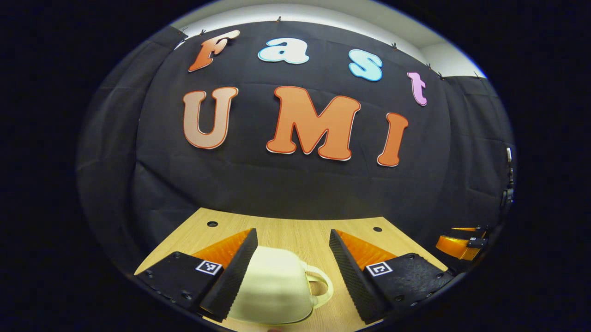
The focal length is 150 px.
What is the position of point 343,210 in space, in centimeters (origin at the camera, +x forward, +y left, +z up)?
(72.9, -25.9, -25.4)

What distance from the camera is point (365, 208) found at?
72.7cm

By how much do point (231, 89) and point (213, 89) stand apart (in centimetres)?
9.3

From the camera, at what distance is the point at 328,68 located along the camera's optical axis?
18.56 inches

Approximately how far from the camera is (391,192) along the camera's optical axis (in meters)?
0.688

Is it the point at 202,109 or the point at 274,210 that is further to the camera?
the point at 274,210

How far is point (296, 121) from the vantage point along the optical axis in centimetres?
55.6

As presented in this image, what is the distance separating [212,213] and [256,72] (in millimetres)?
861

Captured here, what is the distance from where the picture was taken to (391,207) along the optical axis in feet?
2.396

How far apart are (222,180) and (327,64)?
76.2 cm

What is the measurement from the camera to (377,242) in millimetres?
572

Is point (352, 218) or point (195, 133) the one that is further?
point (352, 218)

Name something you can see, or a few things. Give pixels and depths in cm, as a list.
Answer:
- table (295, 234): 65.9 cm

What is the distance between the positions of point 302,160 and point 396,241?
69.7 cm

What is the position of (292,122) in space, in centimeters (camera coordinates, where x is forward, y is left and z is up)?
(55.8, 0.9, 21.0)

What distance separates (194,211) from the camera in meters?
0.736

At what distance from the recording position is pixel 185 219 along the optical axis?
0.691 meters
